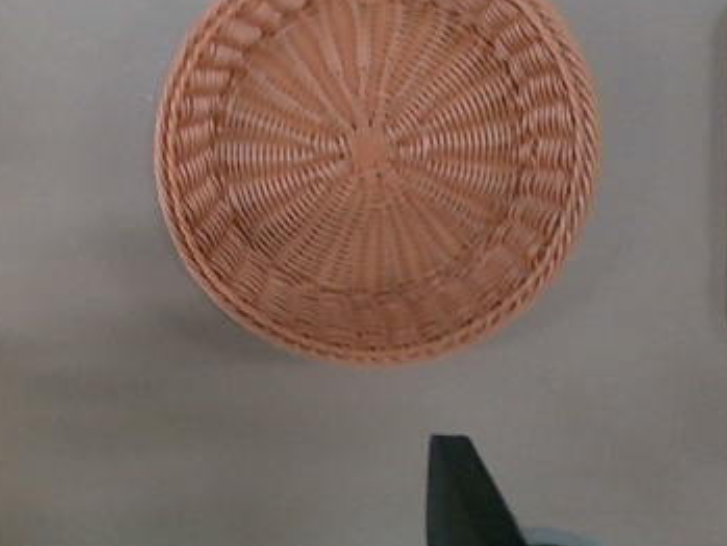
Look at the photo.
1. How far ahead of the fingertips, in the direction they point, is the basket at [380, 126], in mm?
419
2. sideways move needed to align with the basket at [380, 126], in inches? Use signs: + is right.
+4.0
